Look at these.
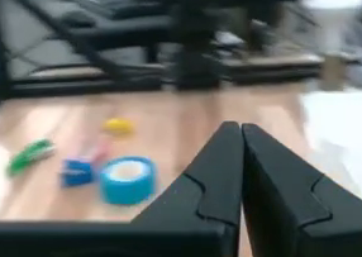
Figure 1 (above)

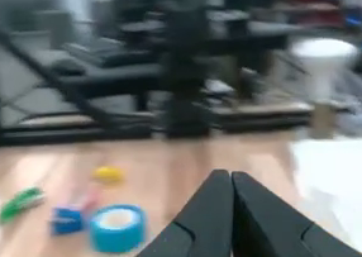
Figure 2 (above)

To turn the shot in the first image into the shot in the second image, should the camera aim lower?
No
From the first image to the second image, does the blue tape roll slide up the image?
No
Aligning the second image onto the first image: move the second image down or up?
Up
